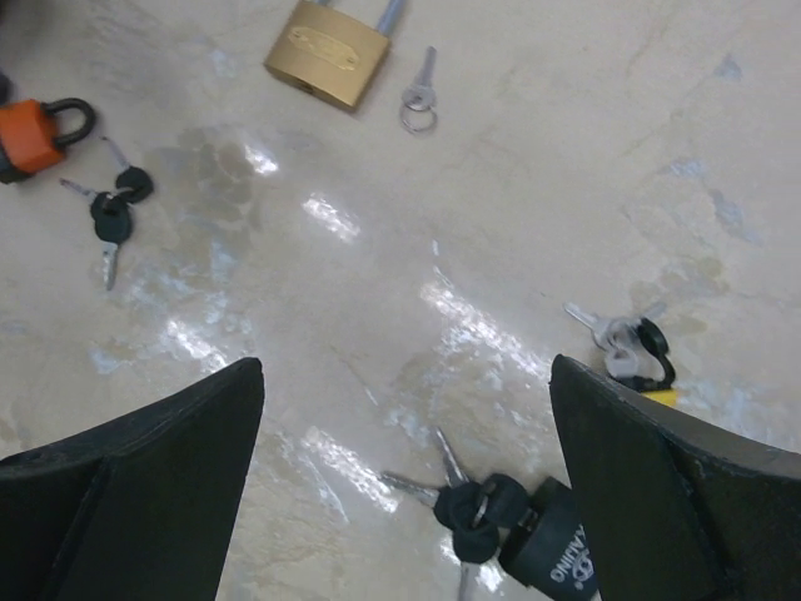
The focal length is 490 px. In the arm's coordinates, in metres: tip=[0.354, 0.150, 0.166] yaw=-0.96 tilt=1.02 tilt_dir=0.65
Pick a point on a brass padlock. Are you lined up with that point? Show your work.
Brass padlock: at (327, 53)
Going straight down, the gripper lands at: (424, 373)
Error right in the image ≈ -0.058 m
Error up in the image ≈ 0.197 m
Image right, in the arm's axes = (cos(yaw), sin(yaw)) = (cos(-0.96), sin(-0.96)) = (0.574, -0.819)
Image up, in the arm's axes = (-sin(yaw), cos(yaw)) = (0.819, 0.574)
Move = error right × image right + error up × image up = -0.058 × (0.574, -0.819) + 0.197 × (0.819, 0.574) = (0.128, 0.161) m
Goal = tip + move = (0.354, 0.150) + (0.128, 0.161) = (0.482, 0.311) m
Length of the move = √(0.128² + 0.161²) = 0.206 m
Lined up (within 0.02 m)? 0.206 ≥ 0.02, so no
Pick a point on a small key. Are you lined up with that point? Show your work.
Small key: at (132, 180)
Going straight down, the gripper lands at: (424, 373)
Error right in the image ≈ -0.189 m
Error up in the image ≈ 0.125 m
Image right, in the arm's axes = (cos(yaw), sin(yaw)) = (cos(-0.96), sin(-0.96)) = (0.574, -0.819)
Image up, in the arm's axes = (-sin(yaw), cos(yaw)) = (0.819, 0.574)
Move = error right × image right + error up × image up = -0.189 × (0.574, -0.819) + 0.125 × (0.819, 0.574) = (-0.006, 0.227) m
Goal = tip + move = (0.354, 0.150) + (-0.006, 0.227) = (0.348, 0.377) m
Length of the move = √((-0.006)² + 0.227²) = 0.227 m
Lined up (within 0.02 m)? 0.227 ≥ 0.02, so no
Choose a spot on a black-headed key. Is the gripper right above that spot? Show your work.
Black-headed key: at (109, 212)
Going straight down, the gripper lands at: (424, 373)
Error right in the image ≈ -0.200 m
Error up in the image ≈ 0.103 m
Image right, in the arm's axes = (cos(yaw), sin(yaw)) = (cos(-0.96), sin(-0.96)) = (0.574, -0.819)
Image up, in the arm's axes = (-sin(yaw), cos(yaw)) = (0.819, 0.574)
Move = error right × image right + error up × image up = -0.200 × (0.574, -0.819) + 0.103 × (0.819, 0.574) = (-0.030, 0.223) m
Goal = tip + move = (0.354, 0.150) + (-0.030, 0.223) = (0.324, 0.373) m
Length of the move = √((-0.030)² + 0.223²) = 0.225 m
Lined up (within 0.02 m)? 0.225 ≥ 0.02, so no
